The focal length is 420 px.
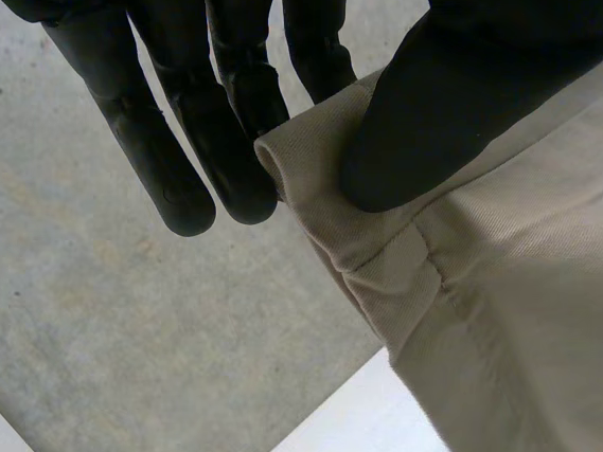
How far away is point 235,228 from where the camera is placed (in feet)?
2.381

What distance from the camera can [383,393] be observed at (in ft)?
2.122

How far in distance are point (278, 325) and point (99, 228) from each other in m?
0.343

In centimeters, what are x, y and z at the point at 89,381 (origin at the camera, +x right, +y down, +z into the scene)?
(-34.1, 25.1, 66.0)

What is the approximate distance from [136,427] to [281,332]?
11.04 inches

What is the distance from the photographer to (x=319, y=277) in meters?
0.754

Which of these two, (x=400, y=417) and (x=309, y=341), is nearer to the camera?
(x=400, y=417)

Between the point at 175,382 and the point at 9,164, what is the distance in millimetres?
442

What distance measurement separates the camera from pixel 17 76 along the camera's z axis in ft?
2.167

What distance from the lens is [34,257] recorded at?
65.3 cm

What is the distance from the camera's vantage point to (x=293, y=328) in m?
0.739

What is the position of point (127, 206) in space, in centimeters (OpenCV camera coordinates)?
(-28.9, -3.2, 68.8)

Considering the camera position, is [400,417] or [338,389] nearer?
[400,417]

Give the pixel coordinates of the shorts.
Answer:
[530,288]

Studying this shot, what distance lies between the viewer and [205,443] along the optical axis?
0.693 metres

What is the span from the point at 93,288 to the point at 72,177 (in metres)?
0.185

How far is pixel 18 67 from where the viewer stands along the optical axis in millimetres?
662
